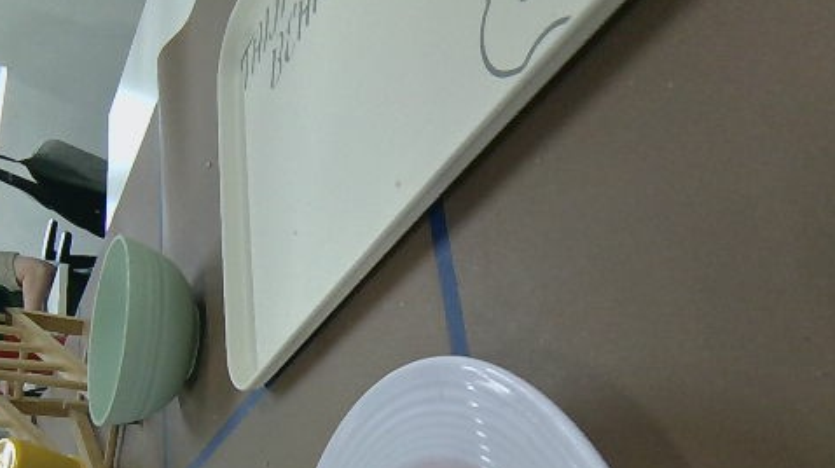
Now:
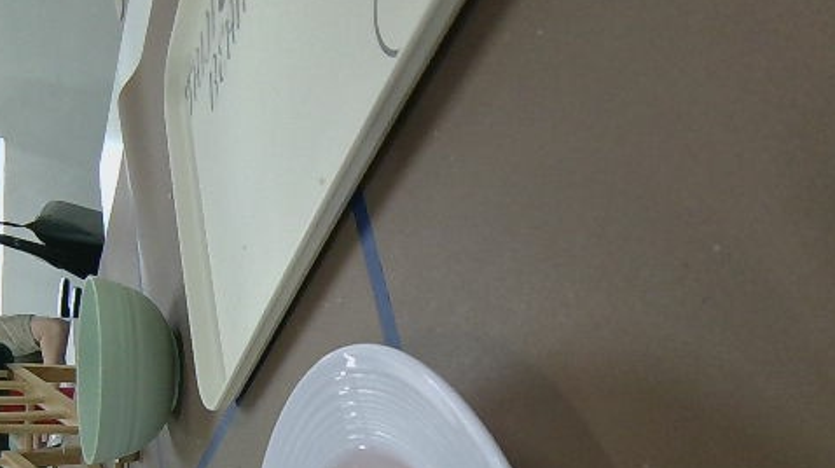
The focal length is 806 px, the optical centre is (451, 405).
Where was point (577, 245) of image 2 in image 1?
[689, 297]
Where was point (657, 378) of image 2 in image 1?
[766, 440]
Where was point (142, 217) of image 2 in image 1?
[171, 180]
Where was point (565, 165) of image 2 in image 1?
[685, 217]
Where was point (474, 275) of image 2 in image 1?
[566, 306]
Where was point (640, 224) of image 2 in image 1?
[764, 290]
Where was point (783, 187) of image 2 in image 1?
out of view
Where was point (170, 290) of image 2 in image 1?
[197, 260]
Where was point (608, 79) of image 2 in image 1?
[745, 144]
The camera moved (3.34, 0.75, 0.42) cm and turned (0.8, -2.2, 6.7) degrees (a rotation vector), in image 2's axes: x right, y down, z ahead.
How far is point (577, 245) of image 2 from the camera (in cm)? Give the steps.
Same point in image 1: (689, 297)
Lens distortion: small
Corrected for the turn = (689, 297) rotated by (-0.8, 2.2, -6.7) degrees = (709, 278)
Parallax in x = 709 − 577 = 132 px
Pixels from centre = 709 − 451 = 258 px
Depth = (focal length × move right − pixels from centre × move ahead) ÷ parallax = (806 × 3.34 − 258 × 0.42) ÷ 132 = (2692.04 − 108.36) ÷ 132 = 2583.68 ÷ 132 = 19.6 cm
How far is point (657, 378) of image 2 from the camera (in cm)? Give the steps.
Same point in image 1: (766, 440)
Lens distortion: small
Corrected for the turn = (766, 440) rotated by (-0.8, 2.2, -6.7) degrees = (805, 412)
Parallax in x = 805 − 657 = 148 px
Pixels from centre = 805 − 451 = 354 px
Depth = (focal length × move right − pixels from centre × move ahead) ÷ parallax = (806 × 3.34 − 354 × 0.42) ÷ 148 = (2692.04 − 148.68) ÷ 148 = 2543.36 ÷ 148 = 17.2 cm
